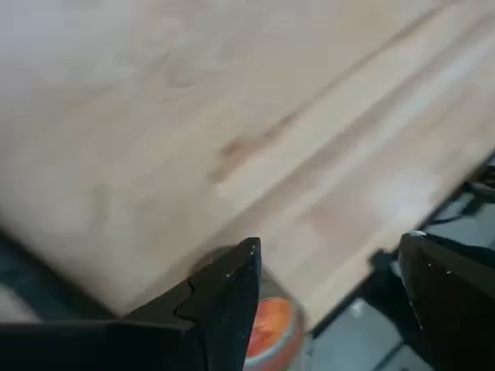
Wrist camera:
Tell me the distance from the viewpoint to the orange label. 0.262 m
Does the orange label appear on the left or right relative to the tool tip? left
As viewed from the wrist camera, by how much is the orange label above or below the gripper's line? down: 0.130 m
